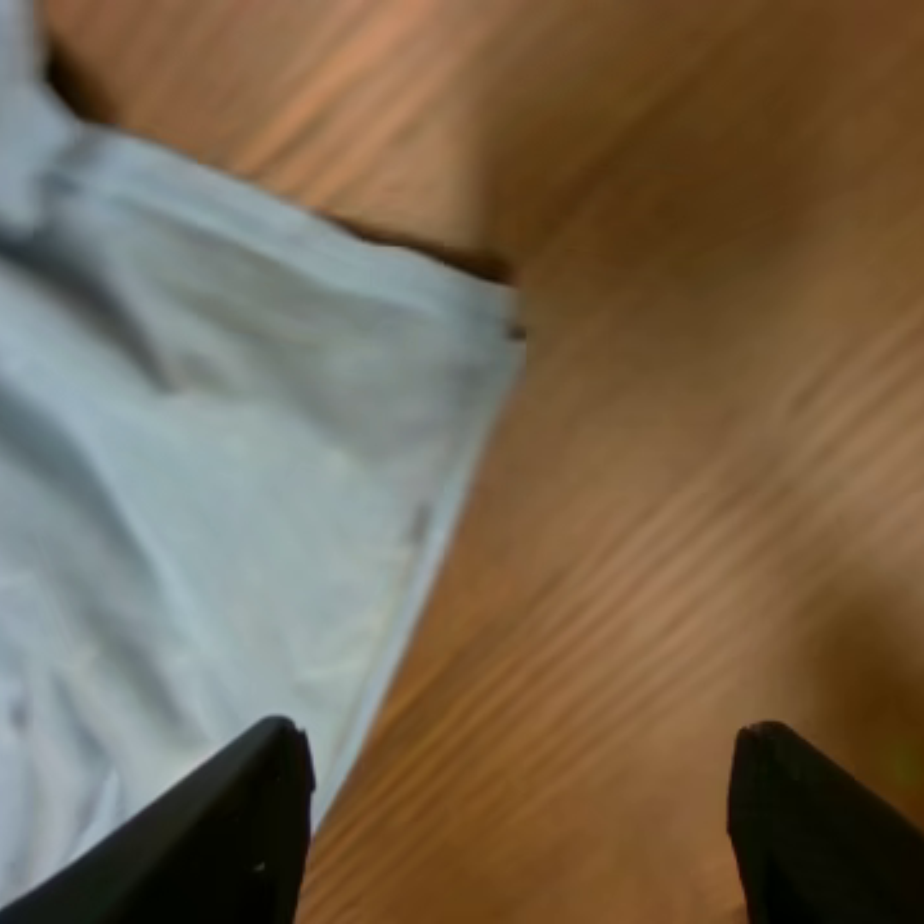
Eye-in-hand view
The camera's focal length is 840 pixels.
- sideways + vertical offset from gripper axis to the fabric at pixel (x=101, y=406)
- 0.132 meters to the left, 0.022 meters down.
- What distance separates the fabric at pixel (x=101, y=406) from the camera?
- ~0.260 meters.
